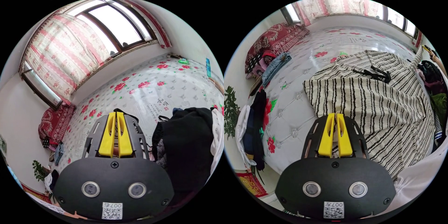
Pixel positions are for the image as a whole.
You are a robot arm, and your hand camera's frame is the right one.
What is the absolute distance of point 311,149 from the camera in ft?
0.201

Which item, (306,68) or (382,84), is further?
(306,68)

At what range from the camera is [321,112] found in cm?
18.2

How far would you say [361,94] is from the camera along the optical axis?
169 mm

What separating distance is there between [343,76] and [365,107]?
0.133 metres

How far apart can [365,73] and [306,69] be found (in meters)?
0.266

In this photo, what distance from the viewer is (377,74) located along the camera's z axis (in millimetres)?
182

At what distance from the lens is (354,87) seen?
18.5cm

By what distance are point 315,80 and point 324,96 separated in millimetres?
71

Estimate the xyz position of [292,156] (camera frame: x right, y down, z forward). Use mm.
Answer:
(-154, 152, 170)

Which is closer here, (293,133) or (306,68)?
(293,133)

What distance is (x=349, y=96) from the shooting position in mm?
179

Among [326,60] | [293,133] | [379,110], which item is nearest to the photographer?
[379,110]

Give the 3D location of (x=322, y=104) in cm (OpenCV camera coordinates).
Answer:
(-4.4, -2.8, 19.2)

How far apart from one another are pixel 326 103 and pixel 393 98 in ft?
0.724

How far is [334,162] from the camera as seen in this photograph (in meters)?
0.048

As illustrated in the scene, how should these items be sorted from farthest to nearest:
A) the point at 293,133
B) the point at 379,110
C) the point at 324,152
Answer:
1. the point at 293,133
2. the point at 379,110
3. the point at 324,152

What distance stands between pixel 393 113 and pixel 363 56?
0.300m

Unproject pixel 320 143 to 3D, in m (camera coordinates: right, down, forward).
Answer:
(-0.019, 0.034, 0.069)

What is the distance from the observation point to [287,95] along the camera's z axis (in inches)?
9.22

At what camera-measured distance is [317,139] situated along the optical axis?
73 millimetres

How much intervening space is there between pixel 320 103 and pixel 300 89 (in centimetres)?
12.3

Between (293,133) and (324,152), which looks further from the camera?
(293,133)
